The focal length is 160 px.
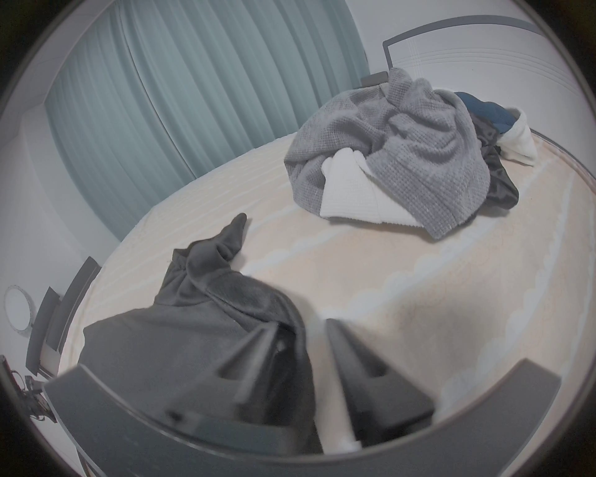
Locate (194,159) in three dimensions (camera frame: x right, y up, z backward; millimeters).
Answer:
(-879, 678, -1144)

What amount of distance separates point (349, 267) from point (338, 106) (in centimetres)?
19.6

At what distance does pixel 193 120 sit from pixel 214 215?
1.271 metres

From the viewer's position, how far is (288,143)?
61.4 centimetres

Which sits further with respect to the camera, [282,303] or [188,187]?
[188,187]

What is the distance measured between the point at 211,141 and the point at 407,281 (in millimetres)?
1492

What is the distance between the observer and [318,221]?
174mm

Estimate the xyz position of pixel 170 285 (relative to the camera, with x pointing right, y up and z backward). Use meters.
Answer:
(-0.196, -0.072, -0.204)

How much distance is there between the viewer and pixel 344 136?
0.160m

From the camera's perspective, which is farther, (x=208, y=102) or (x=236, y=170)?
(x=208, y=102)

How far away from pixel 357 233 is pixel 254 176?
13.72 inches

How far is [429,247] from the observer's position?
0.348 feet

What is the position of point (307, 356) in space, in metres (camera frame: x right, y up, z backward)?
(0.008, -0.087, -0.103)

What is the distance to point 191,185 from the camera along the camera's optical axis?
80.9cm

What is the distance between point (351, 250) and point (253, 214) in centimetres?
16.0

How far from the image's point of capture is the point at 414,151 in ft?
0.297

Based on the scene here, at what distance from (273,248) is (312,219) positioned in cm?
5.5

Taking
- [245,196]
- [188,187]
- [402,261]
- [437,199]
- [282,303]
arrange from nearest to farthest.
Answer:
[437,199], [402,261], [282,303], [245,196], [188,187]

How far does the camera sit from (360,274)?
11.5cm

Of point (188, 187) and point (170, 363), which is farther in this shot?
point (188, 187)

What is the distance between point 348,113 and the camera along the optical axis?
0.494ft

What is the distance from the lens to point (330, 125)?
0.514ft

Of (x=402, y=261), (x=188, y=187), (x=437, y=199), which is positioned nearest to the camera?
(x=437, y=199)
